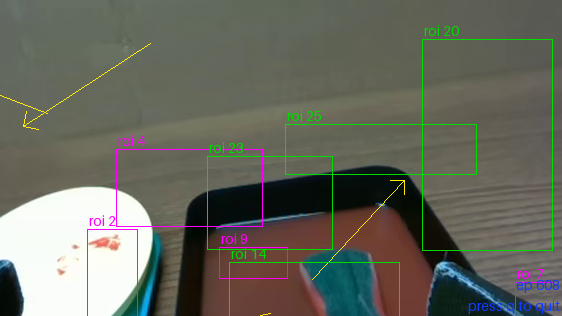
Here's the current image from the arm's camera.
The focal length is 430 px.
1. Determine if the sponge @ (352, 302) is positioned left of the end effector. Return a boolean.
false
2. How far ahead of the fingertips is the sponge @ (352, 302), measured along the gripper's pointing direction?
Along the gripper's pointing direction, the sponge @ (352, 302) lies ahead of the fingertips by 12.6 cm.
